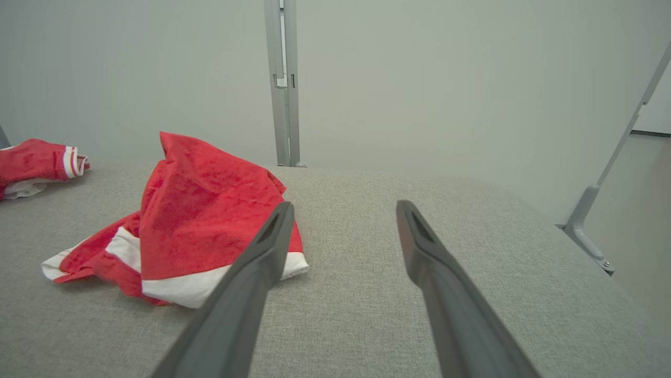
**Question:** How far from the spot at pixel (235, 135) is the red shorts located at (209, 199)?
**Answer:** Roughly 57 centimeters.

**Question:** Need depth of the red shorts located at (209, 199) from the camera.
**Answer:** I'd say 23 centimeters.

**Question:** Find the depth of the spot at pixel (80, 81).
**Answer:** Roughly 69 centimeters from the viewpoint.

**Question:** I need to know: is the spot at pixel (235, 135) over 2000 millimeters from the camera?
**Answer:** no

